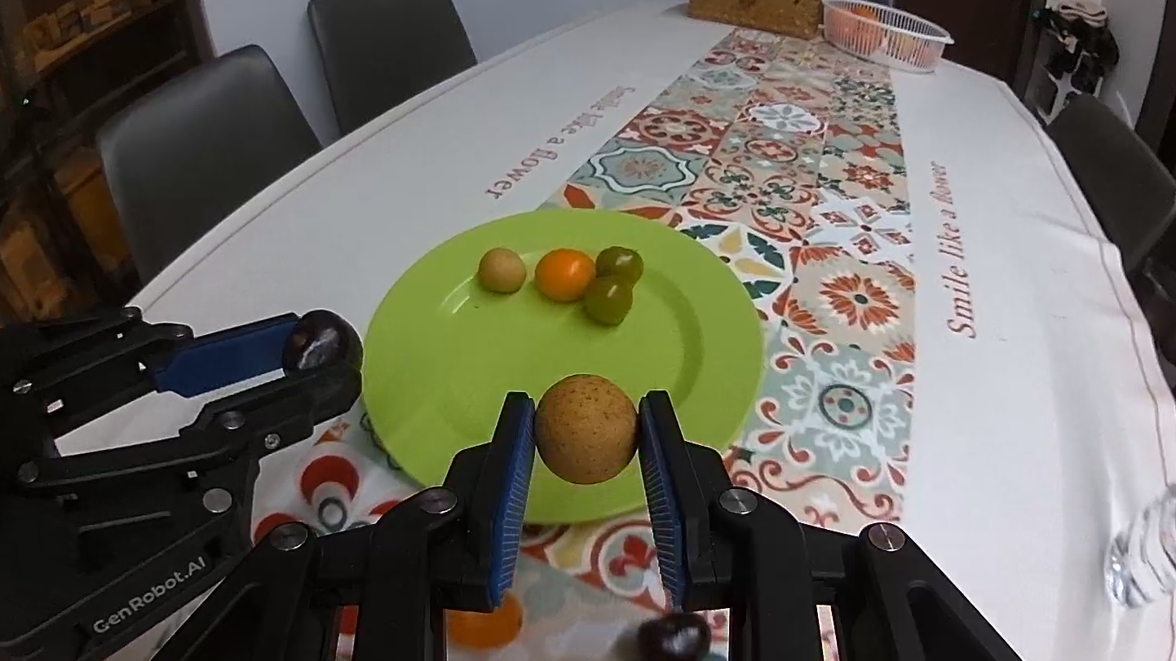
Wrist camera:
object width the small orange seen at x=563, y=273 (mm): 32
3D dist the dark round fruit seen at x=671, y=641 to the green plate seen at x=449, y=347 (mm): 195
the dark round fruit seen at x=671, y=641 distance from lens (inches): 6
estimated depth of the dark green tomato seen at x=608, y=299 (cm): 28
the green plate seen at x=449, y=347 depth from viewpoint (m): 0.28
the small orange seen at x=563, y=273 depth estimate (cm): 29
